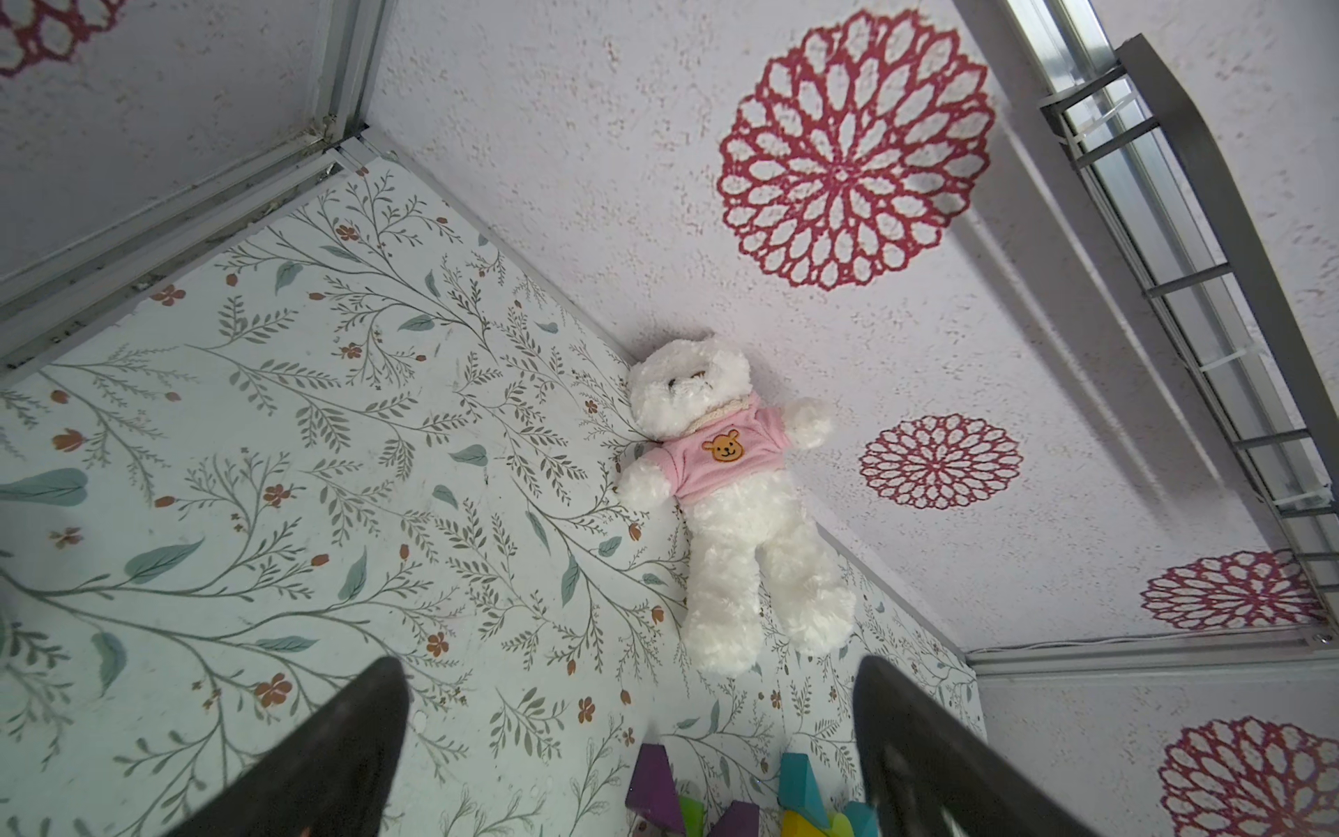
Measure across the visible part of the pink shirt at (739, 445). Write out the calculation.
True span ~ 12.5 cm
Endpoints: (671, 484), (782, 422)
Span in pixels = sqrt((782 - 671)**2 + (484 - 422)**2) = 127 px
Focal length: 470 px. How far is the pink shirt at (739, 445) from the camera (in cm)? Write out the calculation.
Depth = focal length * true span / span in pixels = 470 * 12.5 / 127 = 46.3 cm
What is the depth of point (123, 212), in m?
0.334
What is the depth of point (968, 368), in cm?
48.1
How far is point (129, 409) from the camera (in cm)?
26.6
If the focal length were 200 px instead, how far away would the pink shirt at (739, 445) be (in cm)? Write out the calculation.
Depth = focal length * true span / span in pixels = 200 * 12.5 / 127 = 19.7 cm
